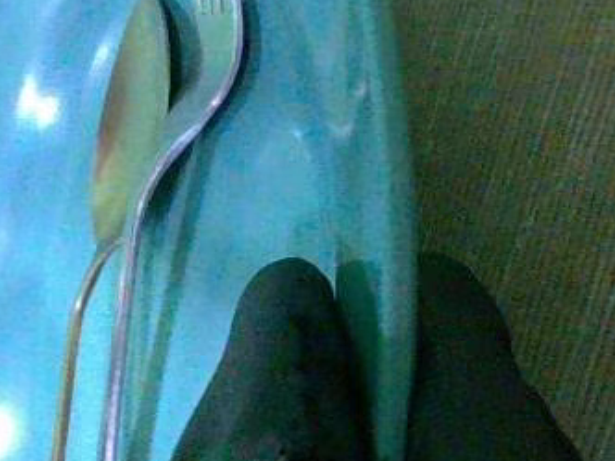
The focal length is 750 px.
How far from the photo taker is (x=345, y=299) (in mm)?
79

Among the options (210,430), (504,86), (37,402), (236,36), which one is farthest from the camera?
(37,402)

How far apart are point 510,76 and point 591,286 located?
0.101 feet

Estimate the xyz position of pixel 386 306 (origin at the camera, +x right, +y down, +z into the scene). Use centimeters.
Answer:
(0.7, 0.7, 7.1)

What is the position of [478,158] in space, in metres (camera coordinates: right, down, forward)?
(0.024, -0.010, 0.105)

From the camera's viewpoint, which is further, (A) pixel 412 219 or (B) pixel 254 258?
(B) pixel 254 258

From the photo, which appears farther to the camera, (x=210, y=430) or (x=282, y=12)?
(x=282, y=12)

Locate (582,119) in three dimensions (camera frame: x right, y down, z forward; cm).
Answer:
(3.4, -1.4, 9.3)

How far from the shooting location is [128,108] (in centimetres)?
15.9

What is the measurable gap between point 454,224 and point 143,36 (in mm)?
84

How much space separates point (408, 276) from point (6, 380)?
0.596 ft

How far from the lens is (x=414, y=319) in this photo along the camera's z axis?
72mm

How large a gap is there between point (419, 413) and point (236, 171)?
70mm

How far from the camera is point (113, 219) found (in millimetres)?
161

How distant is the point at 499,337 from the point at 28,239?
0.177 meters

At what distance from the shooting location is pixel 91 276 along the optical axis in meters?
0.169

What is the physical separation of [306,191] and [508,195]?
3.0 cm

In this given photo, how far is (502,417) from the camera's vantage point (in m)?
0.066

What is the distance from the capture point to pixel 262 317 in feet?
0.248

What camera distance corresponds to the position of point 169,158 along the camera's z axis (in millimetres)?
141

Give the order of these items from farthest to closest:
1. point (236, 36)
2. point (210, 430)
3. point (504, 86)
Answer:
point (236, 36)
point (504, 86)
point (210, 430)

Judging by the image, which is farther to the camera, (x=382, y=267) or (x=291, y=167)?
(x=291, y=167)

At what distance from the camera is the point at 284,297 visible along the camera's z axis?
78 mm
